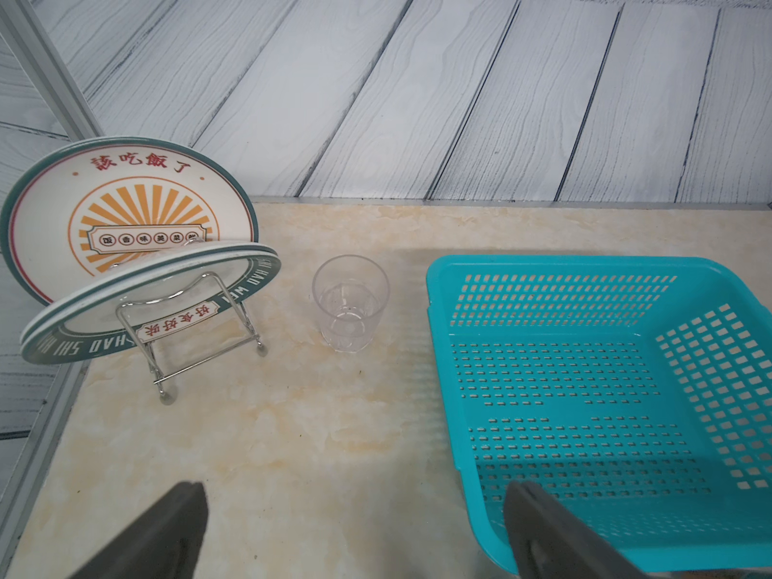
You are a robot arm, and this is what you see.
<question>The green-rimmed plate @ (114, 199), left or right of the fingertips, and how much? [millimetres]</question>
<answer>193 millimetres to the left</answer>
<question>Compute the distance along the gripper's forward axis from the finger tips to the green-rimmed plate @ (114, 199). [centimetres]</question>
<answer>21.6 centimetres</answer>
